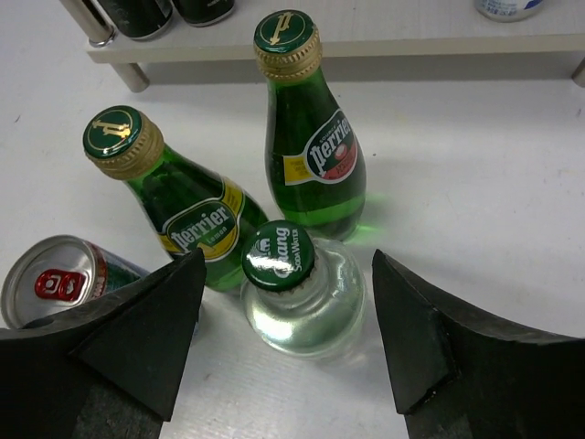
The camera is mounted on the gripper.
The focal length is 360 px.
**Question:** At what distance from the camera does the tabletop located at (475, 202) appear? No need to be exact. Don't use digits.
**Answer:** twelve inches

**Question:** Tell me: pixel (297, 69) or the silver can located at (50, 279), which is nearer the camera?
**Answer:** pixel (297, 69)

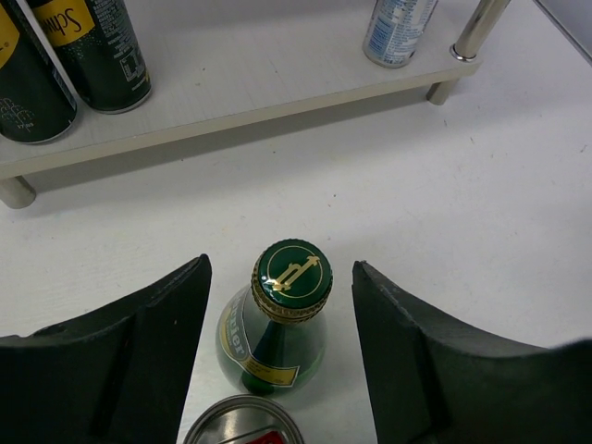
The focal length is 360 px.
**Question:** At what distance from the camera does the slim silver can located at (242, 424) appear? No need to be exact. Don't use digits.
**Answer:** six inches

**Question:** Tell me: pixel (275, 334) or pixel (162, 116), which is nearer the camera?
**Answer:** pixel (275, 334)

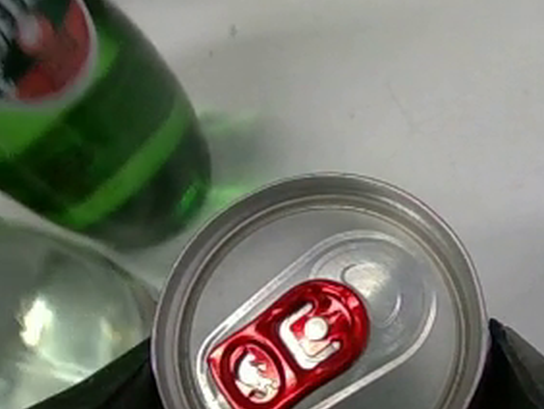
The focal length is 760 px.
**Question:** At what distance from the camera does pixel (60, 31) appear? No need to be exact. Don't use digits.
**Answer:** eight inches

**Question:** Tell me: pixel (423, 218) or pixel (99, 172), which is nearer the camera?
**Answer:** pixel (423, 218)

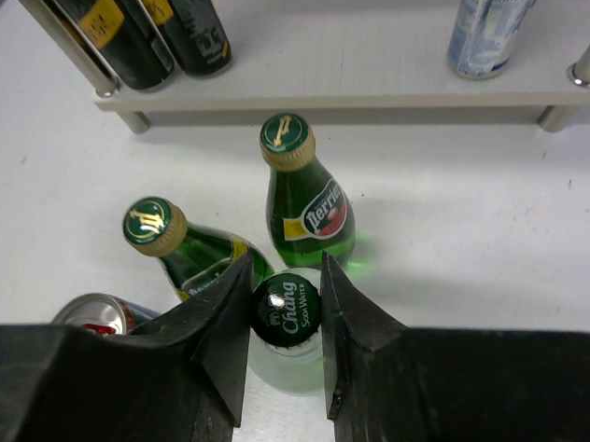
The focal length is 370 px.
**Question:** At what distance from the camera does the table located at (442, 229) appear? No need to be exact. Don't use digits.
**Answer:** thirteen inches

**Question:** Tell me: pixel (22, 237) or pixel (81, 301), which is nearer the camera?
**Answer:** pixel (81, 301)

